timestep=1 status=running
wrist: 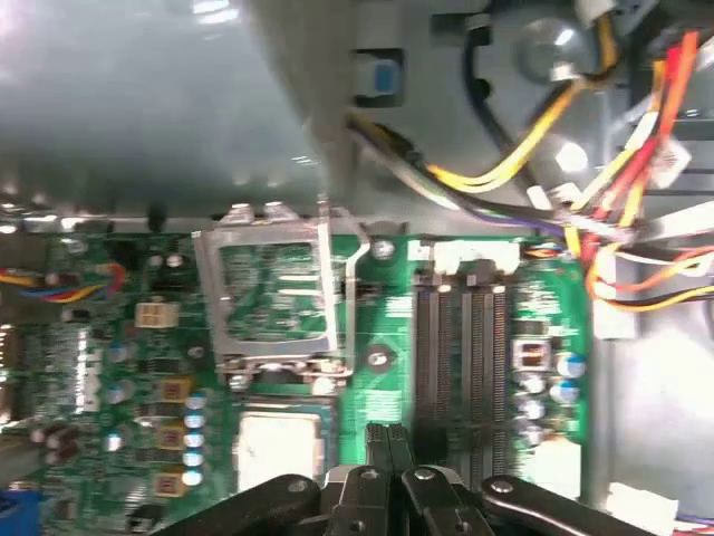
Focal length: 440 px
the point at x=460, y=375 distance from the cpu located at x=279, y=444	7.5 centimetres
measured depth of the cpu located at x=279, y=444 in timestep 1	17.0 centimetres
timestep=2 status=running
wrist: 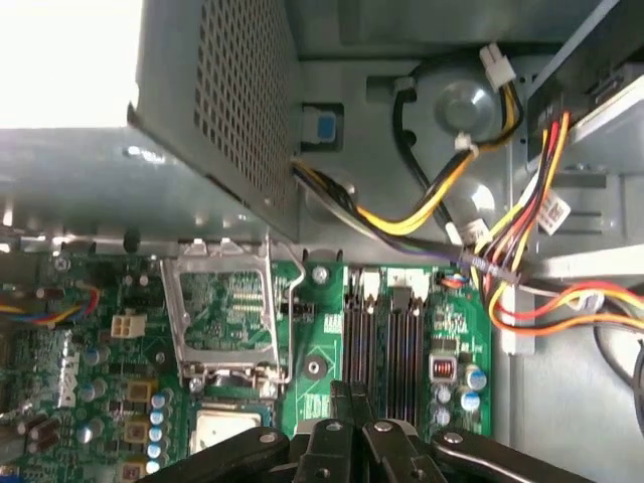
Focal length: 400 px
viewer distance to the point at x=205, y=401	18.5 centimetres
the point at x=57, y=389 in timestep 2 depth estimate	19.5 centimetres
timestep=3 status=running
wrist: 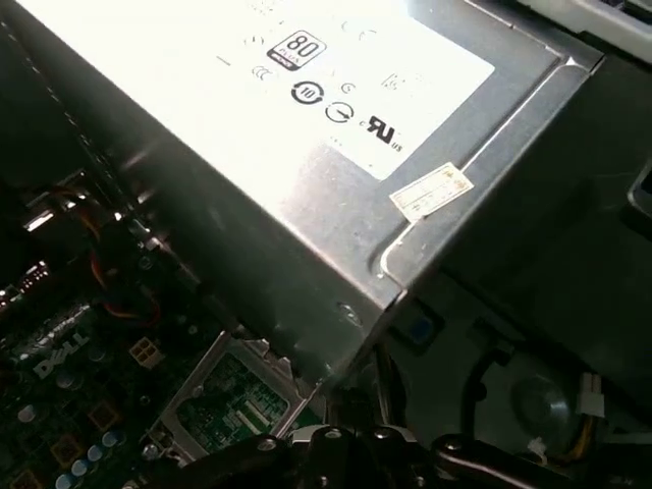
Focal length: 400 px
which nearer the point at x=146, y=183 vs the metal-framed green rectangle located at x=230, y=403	the point at x=146, y=183
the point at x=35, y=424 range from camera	17.9 centimetres
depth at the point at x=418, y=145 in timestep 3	7.8 centimetres
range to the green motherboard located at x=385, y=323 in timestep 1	17.6 centimetres
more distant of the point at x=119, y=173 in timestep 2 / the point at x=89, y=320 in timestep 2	the point at x=89, y=320 in timestep 2
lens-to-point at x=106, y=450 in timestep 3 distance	17.4 centimetres
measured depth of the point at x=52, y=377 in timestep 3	18.8 centimetres
